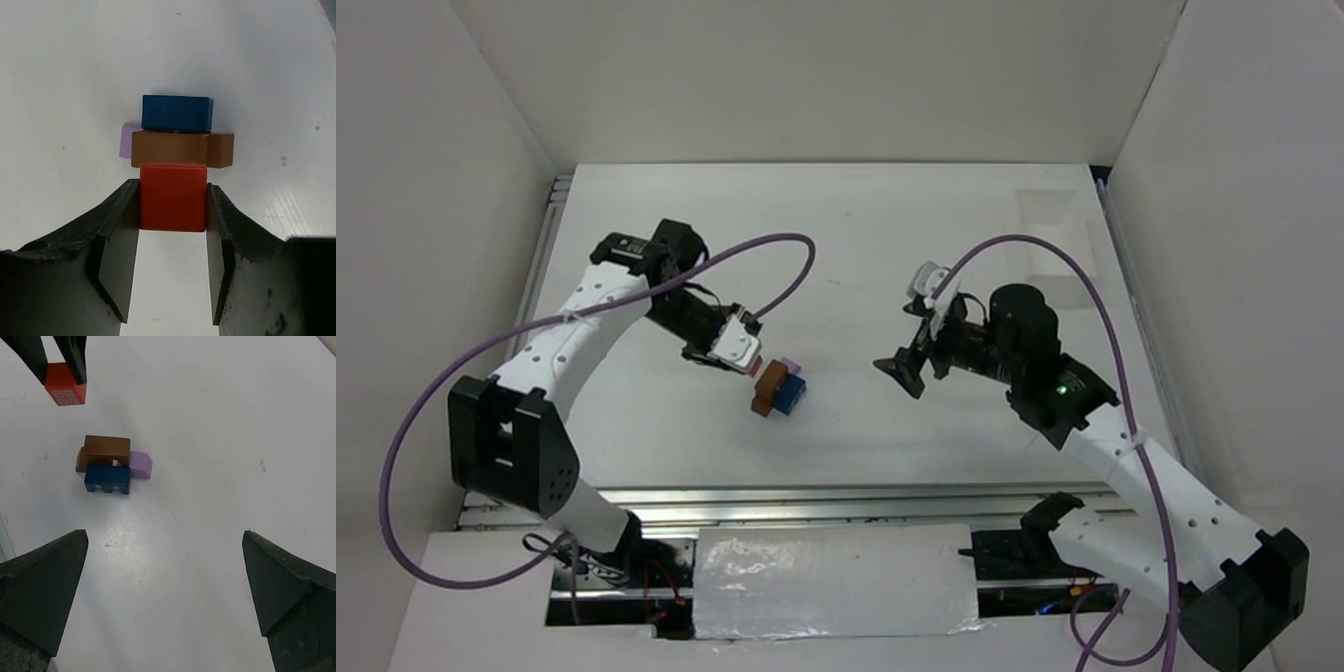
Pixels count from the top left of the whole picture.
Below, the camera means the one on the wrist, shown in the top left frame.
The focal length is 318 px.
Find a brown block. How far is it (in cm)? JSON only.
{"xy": [174, 149], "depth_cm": 24.9}
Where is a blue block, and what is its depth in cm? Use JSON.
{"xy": [177, 112], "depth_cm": 27.2}
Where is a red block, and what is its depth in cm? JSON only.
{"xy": [172, 197], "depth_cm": 14.0}
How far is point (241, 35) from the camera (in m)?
0.280
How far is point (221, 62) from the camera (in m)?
0.286
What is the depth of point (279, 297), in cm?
4.5
